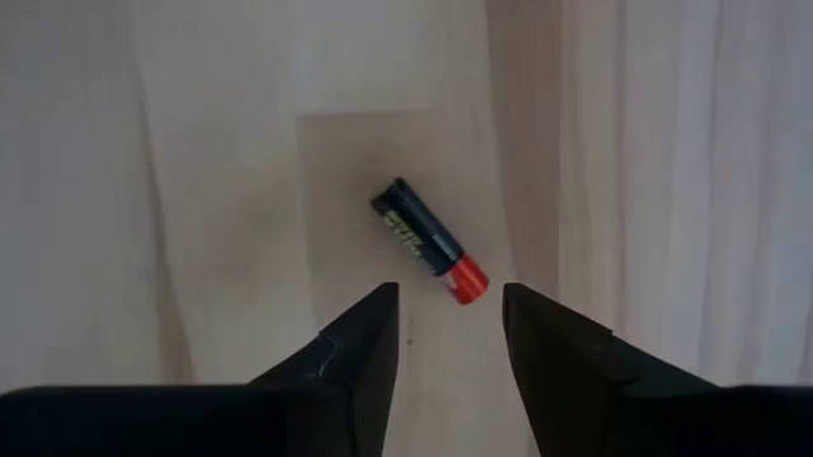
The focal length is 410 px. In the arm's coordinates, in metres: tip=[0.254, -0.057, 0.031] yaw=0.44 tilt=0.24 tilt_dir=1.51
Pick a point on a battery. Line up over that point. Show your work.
Battery: at (399, 207)
Spot straight below the gripper: (432, 274)
Offset right in the image ≈ -0.012 m
Offset up in the image ≈ 0.022 m
Image right, in the arm's axes = (cos(yaw), sin(yaw)) = (cos(0.44), sin(0.44)) = (0.905, 0.426)
Image up, in the arm's axes = (-sin(yaw), cos(yaw)) = (-0.426, 0.905)
Move = offset right · image right + offset up · image up = -0.012 · (0.905, 0.426) + 0.022 · (-0.426, 0.905) = (-0.020, 0.015) m
New position = tip + move = (0.254, -0.057) + (-0.020, 0.015) = (0.234, -0.042) m
Length of the move = √((-0.020)² + 0.015²) = 0.025 m
Lined up already (within 0.02 m)? 0.025 ≥ 0.02, so no
